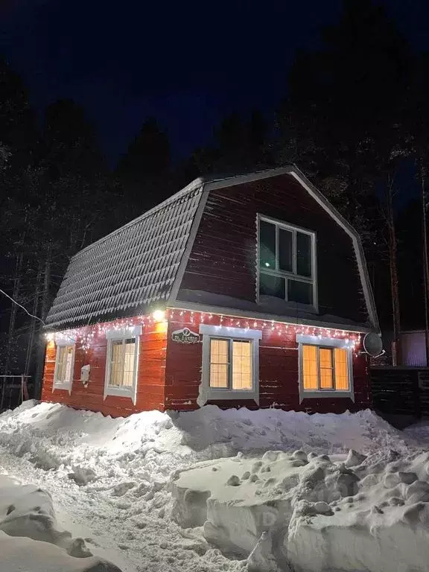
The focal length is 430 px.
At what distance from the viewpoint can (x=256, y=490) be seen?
4898 mm

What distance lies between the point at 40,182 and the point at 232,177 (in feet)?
57.1

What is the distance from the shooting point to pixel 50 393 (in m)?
16.0

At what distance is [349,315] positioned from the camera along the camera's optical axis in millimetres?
14273

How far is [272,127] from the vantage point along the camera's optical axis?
2753 centimetres

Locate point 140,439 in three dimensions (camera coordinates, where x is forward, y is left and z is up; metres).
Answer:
(9.02, 1.55, -3.22)

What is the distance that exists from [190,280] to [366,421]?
713 cm

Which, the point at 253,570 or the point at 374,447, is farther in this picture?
the point at 374,447

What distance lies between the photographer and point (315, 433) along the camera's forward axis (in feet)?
36.7

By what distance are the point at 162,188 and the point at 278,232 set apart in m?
22.4

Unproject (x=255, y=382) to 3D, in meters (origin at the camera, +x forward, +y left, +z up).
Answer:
(11.74, -1.13, -2.63)

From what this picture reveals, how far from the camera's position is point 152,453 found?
833cm

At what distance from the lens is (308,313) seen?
13.0 metres

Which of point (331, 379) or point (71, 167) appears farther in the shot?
point (71, 167)

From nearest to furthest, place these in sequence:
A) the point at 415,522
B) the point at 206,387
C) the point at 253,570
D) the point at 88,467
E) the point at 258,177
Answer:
the point at 415,522 → the point at 253,570 → the point at 88,467 → the point at 206,387 → the point at 258,177

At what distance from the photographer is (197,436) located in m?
9.22

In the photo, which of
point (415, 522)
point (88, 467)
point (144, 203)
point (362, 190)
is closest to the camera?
point (415, 522)

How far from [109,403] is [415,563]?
999cm

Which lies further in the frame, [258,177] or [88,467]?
[258,177]

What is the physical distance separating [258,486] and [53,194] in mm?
24080

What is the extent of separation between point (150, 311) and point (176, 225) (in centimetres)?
250

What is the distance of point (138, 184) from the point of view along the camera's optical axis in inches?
1314

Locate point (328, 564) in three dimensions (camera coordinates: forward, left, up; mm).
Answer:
(3748, -988, -2427)
